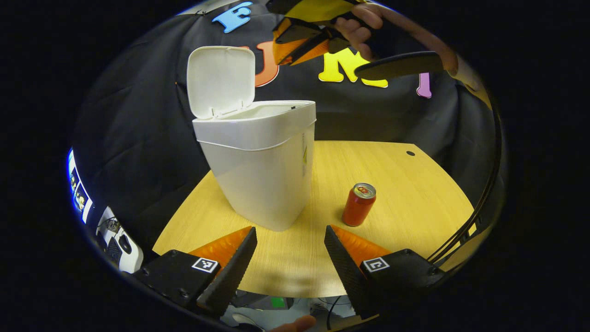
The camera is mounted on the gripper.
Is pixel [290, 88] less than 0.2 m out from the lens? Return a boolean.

false

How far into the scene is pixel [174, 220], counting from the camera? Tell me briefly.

Looks like 0.318 m.

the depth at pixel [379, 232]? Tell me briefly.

Roughly 0.285 m from the viewpoint.

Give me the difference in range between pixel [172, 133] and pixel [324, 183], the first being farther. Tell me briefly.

Approximately 0.076 m.

